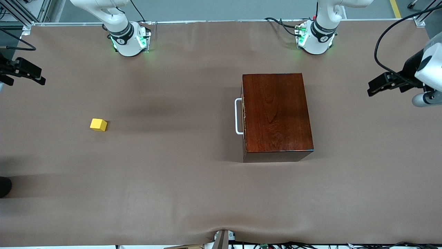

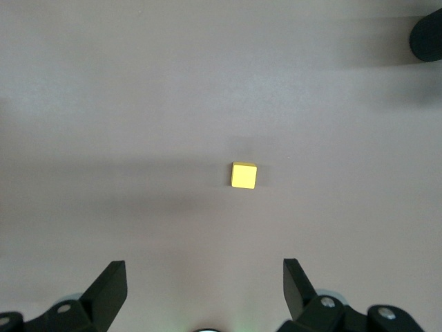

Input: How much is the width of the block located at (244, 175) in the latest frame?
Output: roughly 0.057 metres
